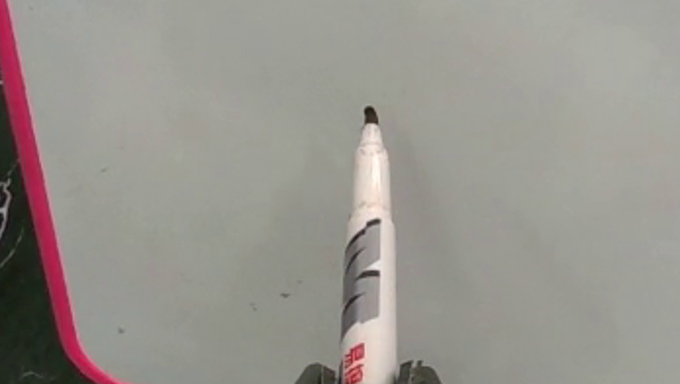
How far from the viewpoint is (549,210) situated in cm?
23.2

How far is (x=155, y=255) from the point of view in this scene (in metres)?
0.27

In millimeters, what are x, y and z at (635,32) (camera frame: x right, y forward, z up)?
(71, 202, 38)

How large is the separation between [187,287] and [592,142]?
5.19 inches

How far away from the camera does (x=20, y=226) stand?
1.128 feet

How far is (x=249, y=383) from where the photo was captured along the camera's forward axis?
28.9cm

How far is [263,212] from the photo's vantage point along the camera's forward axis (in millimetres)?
251

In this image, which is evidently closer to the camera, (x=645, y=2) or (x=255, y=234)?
(x=645, y=2)

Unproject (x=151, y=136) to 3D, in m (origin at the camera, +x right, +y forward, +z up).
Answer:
(-0.051, 0.244, 0.015)

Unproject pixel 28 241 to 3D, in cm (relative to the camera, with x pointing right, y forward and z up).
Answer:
(-12.0, 34.2, -2.0)

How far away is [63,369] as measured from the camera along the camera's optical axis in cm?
32.5

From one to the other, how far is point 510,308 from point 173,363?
11.7cm

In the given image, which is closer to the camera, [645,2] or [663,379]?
[645,2]

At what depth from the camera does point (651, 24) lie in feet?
0.66

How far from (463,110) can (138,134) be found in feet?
0.30

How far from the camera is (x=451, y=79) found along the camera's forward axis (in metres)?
0.22

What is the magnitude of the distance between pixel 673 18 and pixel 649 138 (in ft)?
0.10

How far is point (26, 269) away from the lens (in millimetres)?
338

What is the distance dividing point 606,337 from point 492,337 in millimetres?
35
